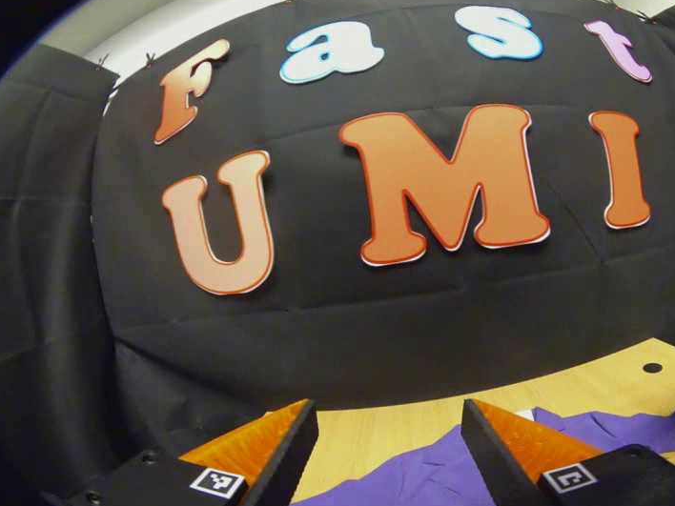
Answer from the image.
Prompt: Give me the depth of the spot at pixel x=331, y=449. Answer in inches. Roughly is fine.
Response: 21 in

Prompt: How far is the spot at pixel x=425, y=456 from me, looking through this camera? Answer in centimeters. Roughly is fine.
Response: 43 cm

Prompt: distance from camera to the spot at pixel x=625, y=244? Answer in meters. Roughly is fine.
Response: 0.48 m

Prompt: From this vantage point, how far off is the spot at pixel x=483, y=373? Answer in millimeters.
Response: 631 mm

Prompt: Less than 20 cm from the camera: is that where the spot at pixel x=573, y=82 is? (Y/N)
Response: N

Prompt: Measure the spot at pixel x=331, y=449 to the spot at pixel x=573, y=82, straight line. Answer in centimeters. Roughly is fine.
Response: 112 cm

